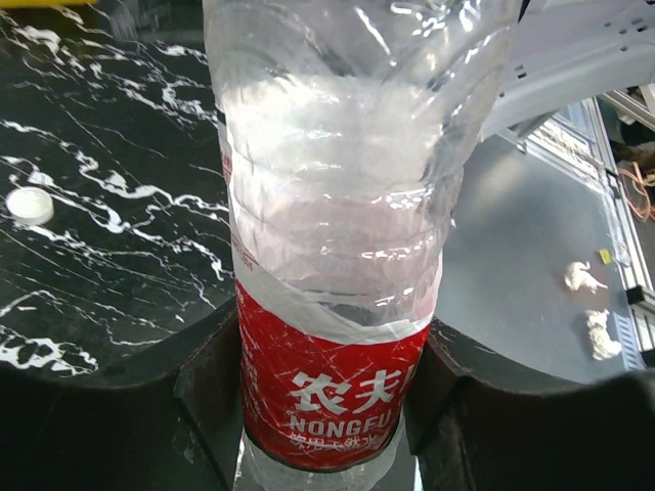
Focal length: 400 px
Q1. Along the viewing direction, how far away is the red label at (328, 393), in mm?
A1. about 87 millimetres

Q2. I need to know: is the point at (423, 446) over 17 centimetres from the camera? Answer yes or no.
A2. no

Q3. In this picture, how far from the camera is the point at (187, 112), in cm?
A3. about 46.7 centimetres

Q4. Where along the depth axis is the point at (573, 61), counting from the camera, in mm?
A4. about 377 millimetres

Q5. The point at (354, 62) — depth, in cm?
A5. about 6.5 centimetres

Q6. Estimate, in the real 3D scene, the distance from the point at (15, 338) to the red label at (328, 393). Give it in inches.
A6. about 12.6 inches

